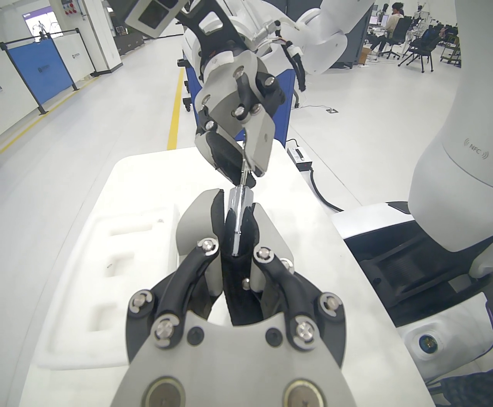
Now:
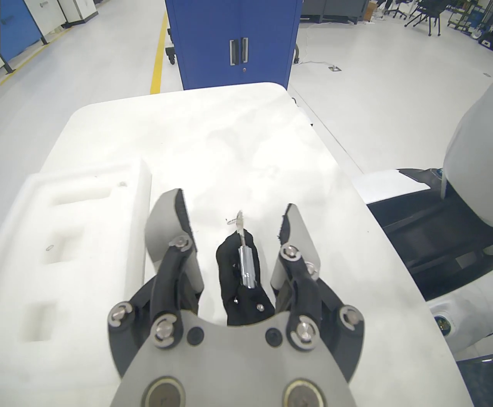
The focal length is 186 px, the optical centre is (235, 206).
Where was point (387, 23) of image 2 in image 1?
[381, 64]
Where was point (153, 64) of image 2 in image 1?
[172, 112]
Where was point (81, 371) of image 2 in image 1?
hidden
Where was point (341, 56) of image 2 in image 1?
[338, 99]
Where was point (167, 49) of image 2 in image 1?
[184, 99]
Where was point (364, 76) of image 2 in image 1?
[359, 115]
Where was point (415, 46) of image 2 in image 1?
[409, 84]
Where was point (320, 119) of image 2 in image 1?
[319, 157]
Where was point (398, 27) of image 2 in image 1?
[391, 67]
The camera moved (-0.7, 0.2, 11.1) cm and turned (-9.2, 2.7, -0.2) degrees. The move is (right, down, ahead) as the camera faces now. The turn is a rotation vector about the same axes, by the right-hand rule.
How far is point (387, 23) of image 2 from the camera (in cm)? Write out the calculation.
In image 1: (381, 64)
Lens distortion: too large to triangulate
Estimated depth ≈ 340.7 cm
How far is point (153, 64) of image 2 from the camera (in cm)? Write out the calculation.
In image 1: (172, 112)
Lens distortion: too large to triangulate
Estimated depth ≈ 214.9 cm
